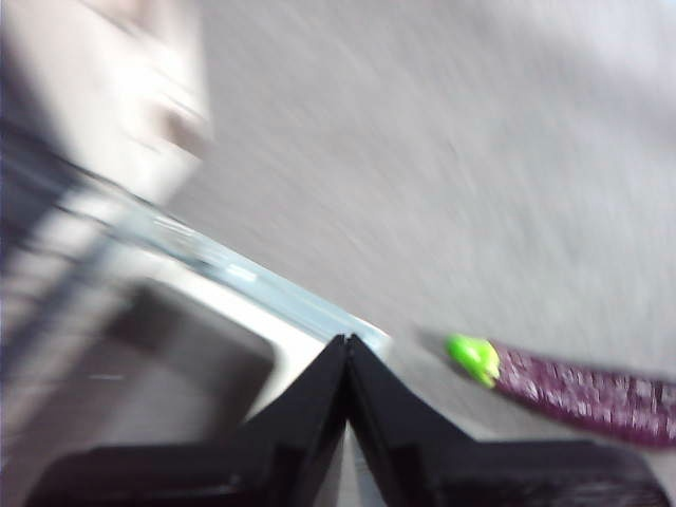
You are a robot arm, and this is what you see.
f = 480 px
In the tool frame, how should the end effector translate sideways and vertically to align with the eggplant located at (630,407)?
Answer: 16.6 centimetres to the right; 11.3 centimetres down.
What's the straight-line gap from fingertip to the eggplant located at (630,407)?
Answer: 23.9 centimetres.
